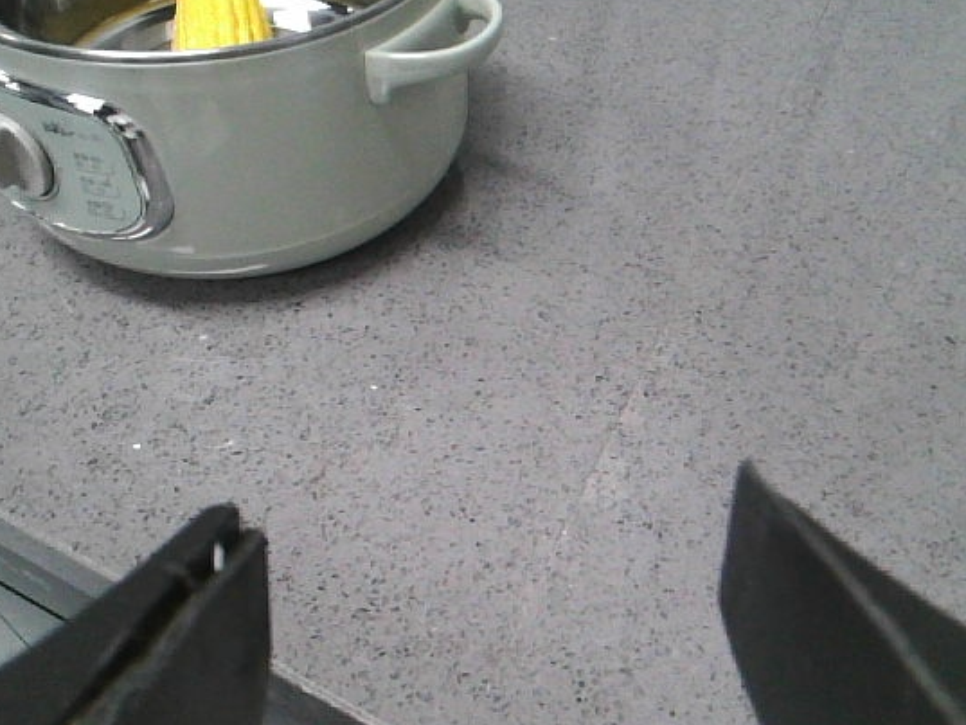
### If x runs from the photo's left edge rightward, is the knob's x minus the corn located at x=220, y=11's x negative?
yes

### If the corn and the knob were packed in a box in reverse order from how the photo shows them, which side would the knob be on, left or right?
right

### Picture a shutter sliding down over the image from the top. Which gets covered first: the corn or the knob?
the corn

